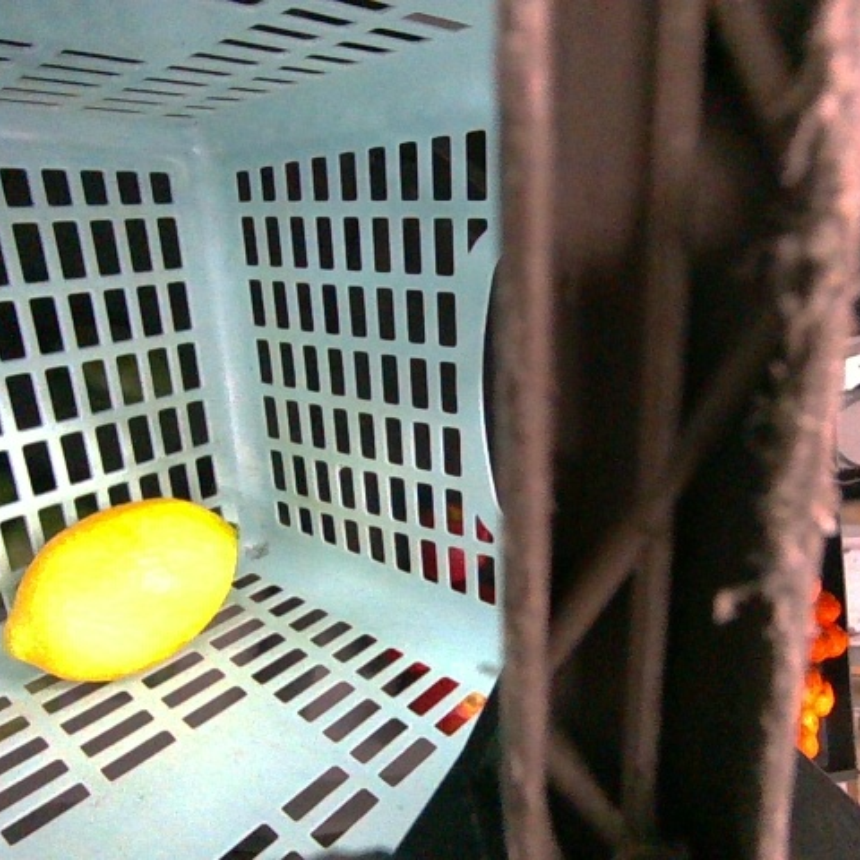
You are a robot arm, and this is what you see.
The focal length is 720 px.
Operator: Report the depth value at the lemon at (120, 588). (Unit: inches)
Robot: 10.4
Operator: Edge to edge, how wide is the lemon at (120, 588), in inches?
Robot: 2.6
